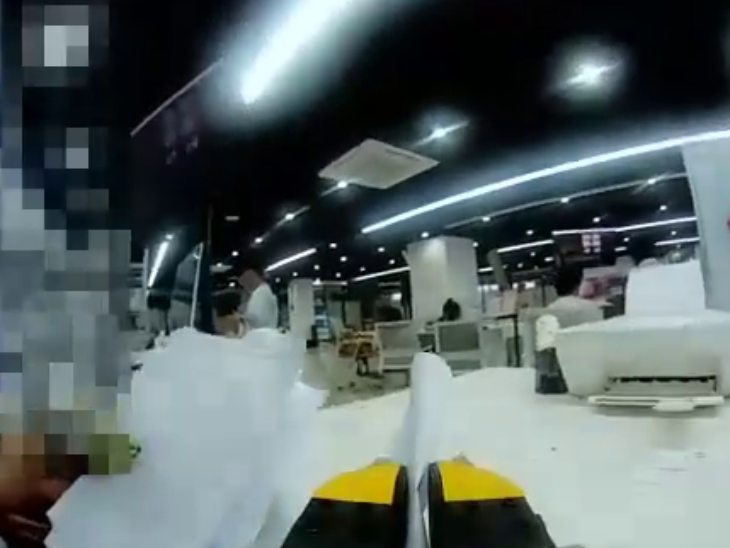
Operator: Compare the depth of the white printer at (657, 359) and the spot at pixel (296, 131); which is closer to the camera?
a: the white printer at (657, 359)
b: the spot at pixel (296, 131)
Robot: a
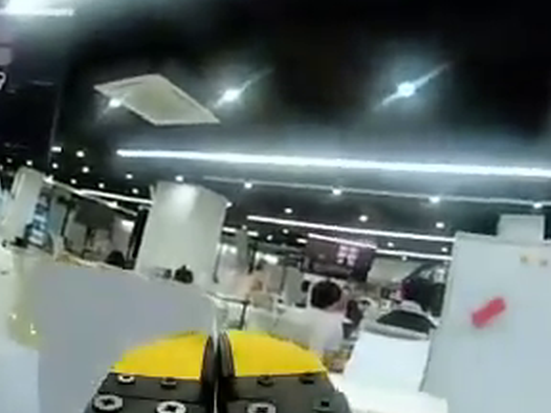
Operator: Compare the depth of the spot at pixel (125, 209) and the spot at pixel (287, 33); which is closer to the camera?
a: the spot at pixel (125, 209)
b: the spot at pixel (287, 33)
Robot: b
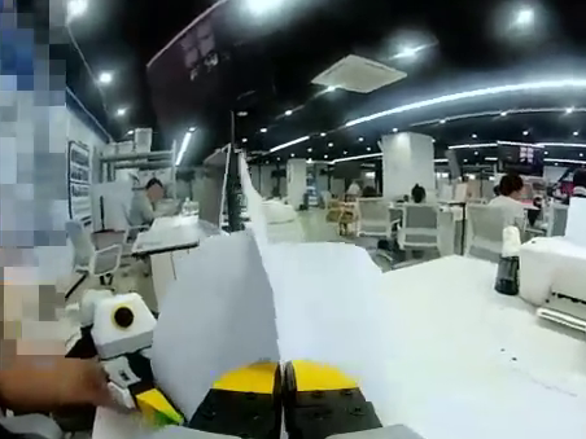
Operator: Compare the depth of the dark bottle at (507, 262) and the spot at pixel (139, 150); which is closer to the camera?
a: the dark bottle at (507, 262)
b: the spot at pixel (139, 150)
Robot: a
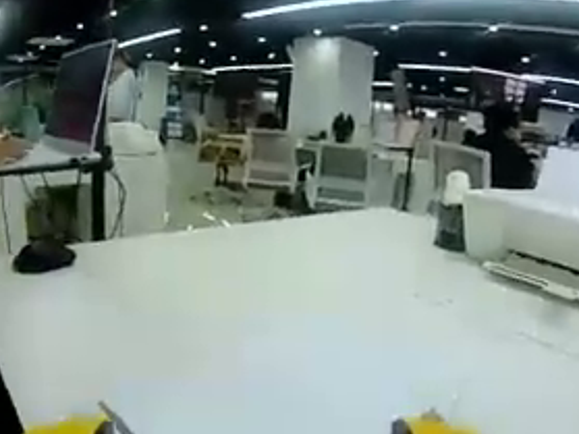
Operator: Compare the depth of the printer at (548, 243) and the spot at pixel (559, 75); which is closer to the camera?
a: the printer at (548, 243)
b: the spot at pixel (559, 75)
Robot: a
